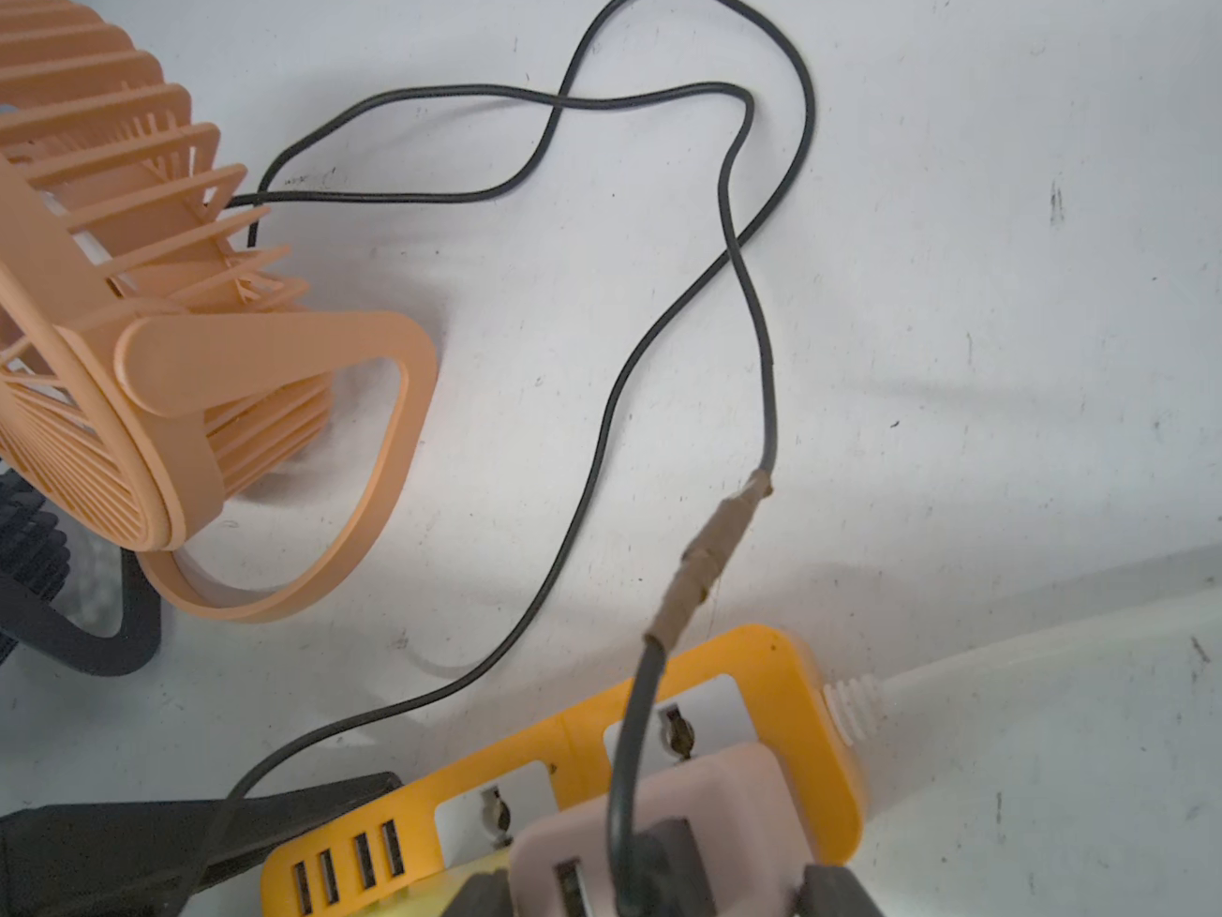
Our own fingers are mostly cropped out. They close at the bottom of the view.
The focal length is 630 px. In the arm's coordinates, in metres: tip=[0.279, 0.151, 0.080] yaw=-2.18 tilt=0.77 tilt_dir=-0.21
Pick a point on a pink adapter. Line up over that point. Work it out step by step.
Pink adapter: pixel (737, 906)
Where the gripper would land: (637, 892)
Error right in the picture ≈ 0.015 m
Error up in the picture ≈ 0.002 m
Picture right, in the arm's axes = (cos(yaw), sin(yaw)) = (cos(-2.18), sin(-2.18)) = (-0.572, -0.820)
Picture up, in the arm's axes = (-sin(yaw), cos(yaw)) = (0.820, -0.572)
Move = error right * picture right + error up * picture up = 0.015 * (-0.572, -0.820) + 0.002 * (0.820, -0.572) = (-0.007, -0.013) m
Target = tip + move = (0.279, 0.151) + (-0.007, -0.013) = (0.272, 0.138) m
Length of the move = sqrt((-0.007)^2 + (-0.013)^2) = 0.015 m
Lined up to begin with (within 0.02 m)? 0.015 < 0.02, so yes
